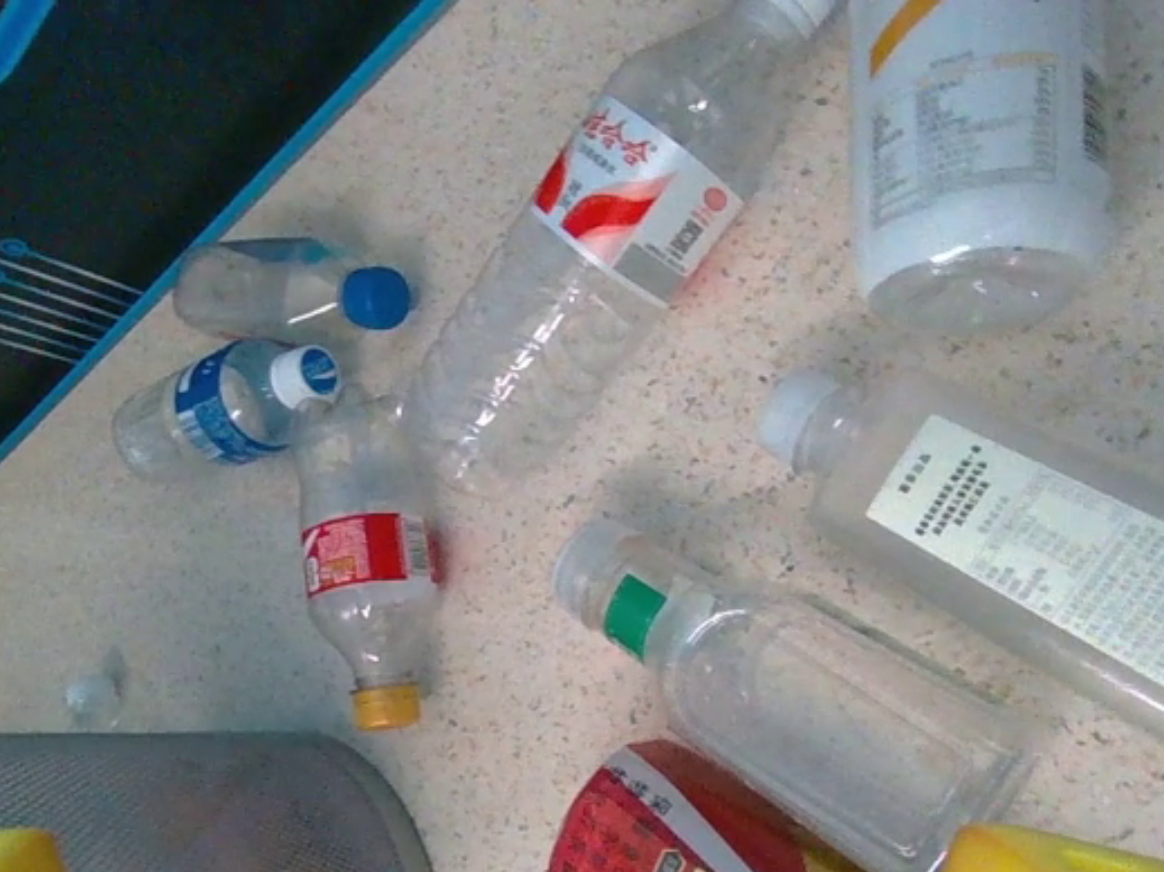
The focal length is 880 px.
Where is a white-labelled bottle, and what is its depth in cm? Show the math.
Pixel: (1059, 550)
Endpoints: (960, 620), (1061, 440)
Size in the image = √((1061 - 960)² + (620 - 440)²) = 206 px
Actual size ≈ 5.2 cm
Distance = focal length × actual size / size in the image = 880 × 5.2 / 206 = 22.2 cm
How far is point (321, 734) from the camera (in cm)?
47.5
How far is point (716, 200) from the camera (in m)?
0.315
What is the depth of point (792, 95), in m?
0.324
